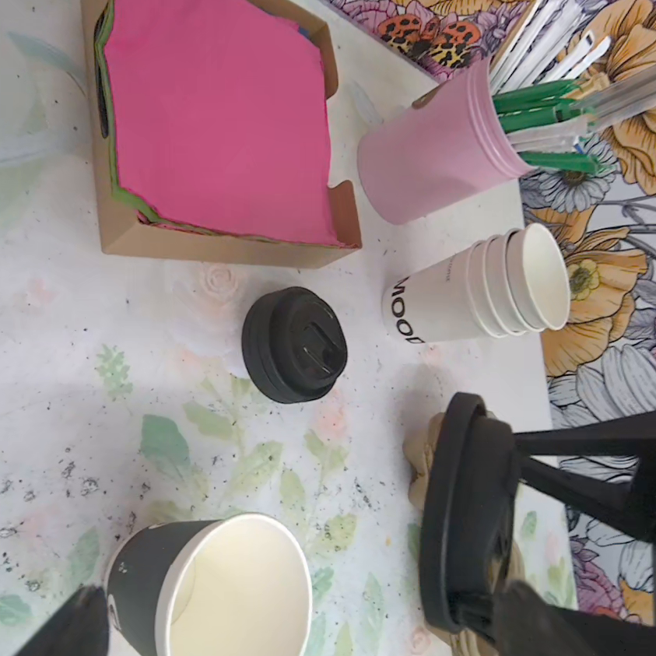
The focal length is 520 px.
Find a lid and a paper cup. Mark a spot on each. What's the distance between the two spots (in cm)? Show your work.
Lid: at (290, 331), depth ≈ 40.3 cm
Paper cup: at (534, 256), depth ≈ 44.0 cm
Difference across the image ≈ 21.3 cm
Depth difference = 44.0 − 40.3 = 3.7 cm
Distance = √(difference across the image² + depth difference²) = √(21.3² + 3.7²) = 21.6 cm
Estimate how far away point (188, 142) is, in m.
0.370
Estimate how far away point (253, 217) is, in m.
0.397
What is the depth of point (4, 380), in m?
0.303
